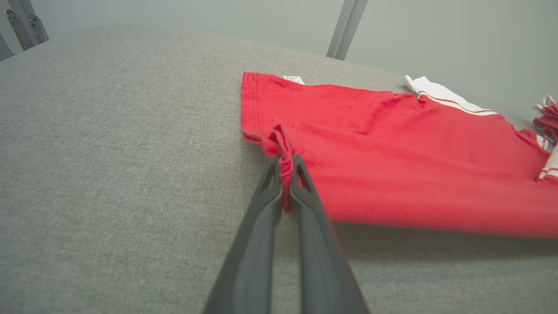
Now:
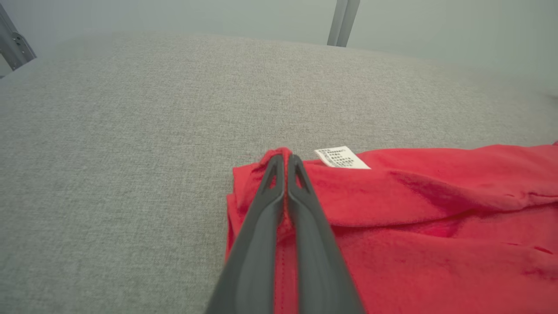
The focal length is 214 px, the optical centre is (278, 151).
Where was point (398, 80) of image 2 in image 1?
[381, 90]
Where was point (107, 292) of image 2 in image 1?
[120, 215]
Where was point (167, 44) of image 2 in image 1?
[182, 37]
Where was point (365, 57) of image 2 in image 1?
[355, 68]
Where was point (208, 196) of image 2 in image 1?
[210, 156]
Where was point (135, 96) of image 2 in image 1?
[152, 74]
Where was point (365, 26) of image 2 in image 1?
[362, 45]
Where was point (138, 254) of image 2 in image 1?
[148, 190]
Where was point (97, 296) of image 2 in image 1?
[111, 217]
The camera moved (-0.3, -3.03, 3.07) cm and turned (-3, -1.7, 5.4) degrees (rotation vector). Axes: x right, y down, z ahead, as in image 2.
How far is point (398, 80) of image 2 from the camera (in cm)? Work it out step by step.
Same point in image 1: (381, 90)
Lens distortion: small
Corrected for the turn = (381, 90) rotated by (3, 1.7, -5.4) degrees = (384, 67)
Parallax in x = 384 - 398 = -14 px
Pixels from centre = 384 - 278 = 106 px
Depth = (focal length * move right - pixels from centre * move ahead) / parallax = (214 * (-0.3) - 106 * 3.07) / (-14) = (-64.2 - 325.42) / (-14) = -389.62 / (-14) = 27.8 cm
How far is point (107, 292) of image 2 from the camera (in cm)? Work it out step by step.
Same point in image 1: (120, 215)
Lens distortion: too large to triangulate
Depth ~ 10.4 cm
